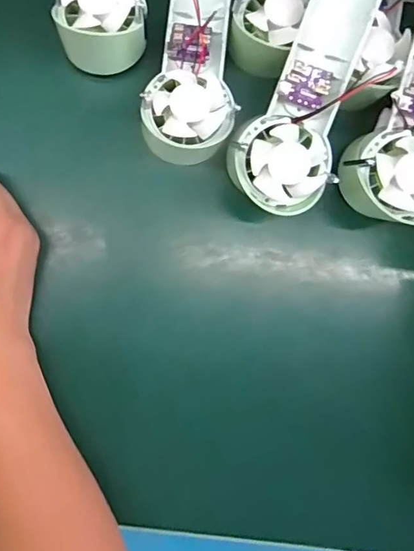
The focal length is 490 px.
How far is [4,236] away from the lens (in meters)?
0.280

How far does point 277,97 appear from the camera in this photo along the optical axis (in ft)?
0.995

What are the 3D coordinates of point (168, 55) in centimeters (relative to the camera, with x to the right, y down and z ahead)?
(-2.6, -15.2, 31.4)

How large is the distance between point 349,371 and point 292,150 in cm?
27.5

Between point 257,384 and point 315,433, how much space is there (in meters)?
0.071

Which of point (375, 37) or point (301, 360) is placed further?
point (301, 360)

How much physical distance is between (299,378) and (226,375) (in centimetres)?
7.9

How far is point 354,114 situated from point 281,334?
256mm

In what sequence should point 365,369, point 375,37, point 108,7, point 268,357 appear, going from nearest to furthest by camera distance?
point 108,7, point 375,37, point 365,369, point 268,357

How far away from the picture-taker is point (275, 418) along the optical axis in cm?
53.4

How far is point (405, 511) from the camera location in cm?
45.2

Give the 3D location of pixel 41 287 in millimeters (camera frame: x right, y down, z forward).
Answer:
(-201, 13, 577)

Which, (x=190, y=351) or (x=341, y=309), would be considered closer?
(x=341, y=309)

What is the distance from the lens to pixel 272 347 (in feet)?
1.791

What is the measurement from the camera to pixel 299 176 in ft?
1.001

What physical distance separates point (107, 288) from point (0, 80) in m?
0.297

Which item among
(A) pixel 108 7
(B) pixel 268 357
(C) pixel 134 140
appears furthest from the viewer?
(B) pixel 268 357

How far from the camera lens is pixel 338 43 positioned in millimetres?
307

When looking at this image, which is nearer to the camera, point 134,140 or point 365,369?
point 134,140

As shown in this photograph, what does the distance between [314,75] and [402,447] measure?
32.6 centimetres

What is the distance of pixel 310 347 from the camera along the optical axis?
52.7 centimetres

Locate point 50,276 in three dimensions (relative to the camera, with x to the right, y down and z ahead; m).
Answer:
(-0.189, 0.000, 0.576)

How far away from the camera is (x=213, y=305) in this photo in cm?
57.1
